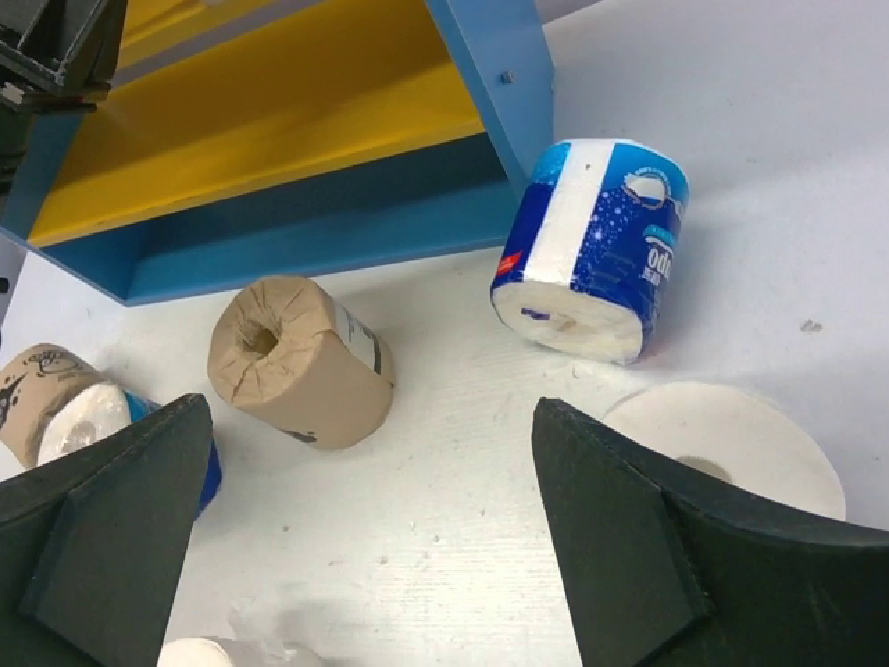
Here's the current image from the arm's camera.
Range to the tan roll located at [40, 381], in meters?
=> Roughly 0.576 meters
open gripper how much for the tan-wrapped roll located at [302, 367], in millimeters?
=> Roughly 99 millimeters
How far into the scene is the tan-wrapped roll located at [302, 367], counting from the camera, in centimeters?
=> Roughly 40.5 centimeters
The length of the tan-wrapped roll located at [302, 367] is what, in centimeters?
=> Roughly 14.7 centimeters
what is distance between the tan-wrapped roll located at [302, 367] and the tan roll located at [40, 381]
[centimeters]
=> Roughly 32.4 centimeters
